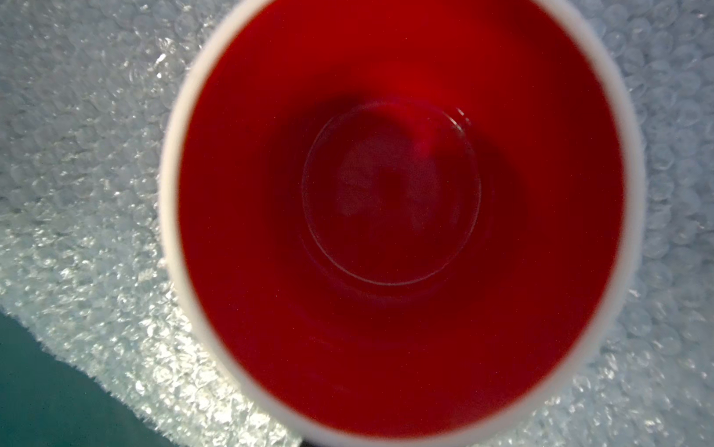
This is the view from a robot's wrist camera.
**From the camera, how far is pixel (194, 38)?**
~5.4 inches

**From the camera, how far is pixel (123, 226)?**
~5.9 inches

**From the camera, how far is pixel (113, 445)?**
~6.2 inches

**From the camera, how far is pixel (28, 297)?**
~6.2 inches

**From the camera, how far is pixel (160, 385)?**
~6.0 inches

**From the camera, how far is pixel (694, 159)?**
~4.7 inches

